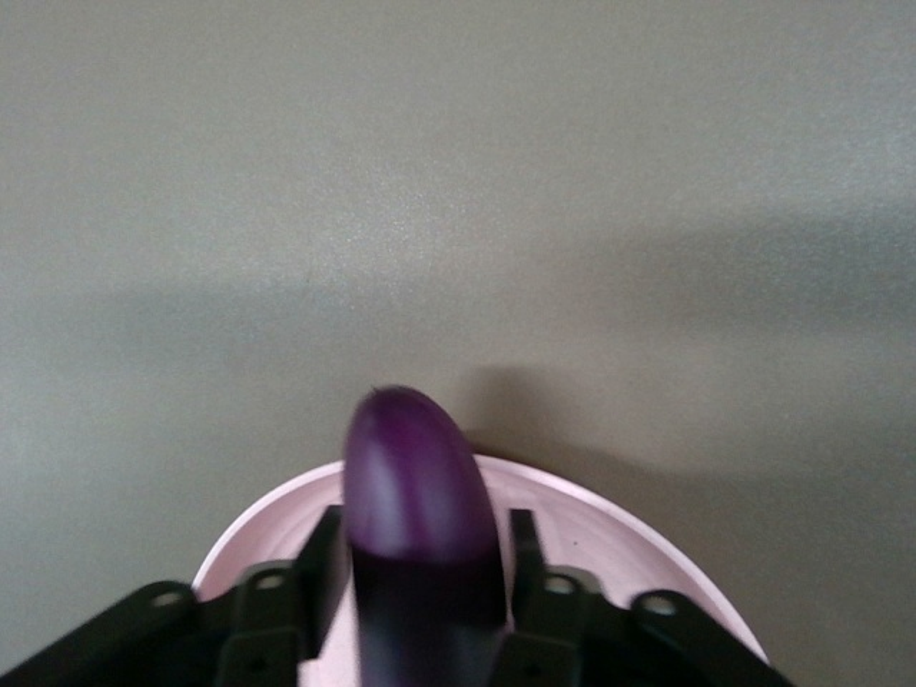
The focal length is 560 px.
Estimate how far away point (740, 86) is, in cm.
14.6
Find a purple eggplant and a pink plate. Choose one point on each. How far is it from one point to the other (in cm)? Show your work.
Purple eggplant: at (418, 511), depth ≈ 12.5 cm
Pink plate: at (587, 533), depth ≈ 16.5 cm
Offset in the image plane ≈ 5.1 cm
Depth offset = 16.5 − 12.5 = 4.0 cm
Straight-line distance = √(offset in the image plane² + depth offset²) = √(5.1² + 4.0²) = 6.5 cm
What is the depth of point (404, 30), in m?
0.164
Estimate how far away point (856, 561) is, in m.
0.157
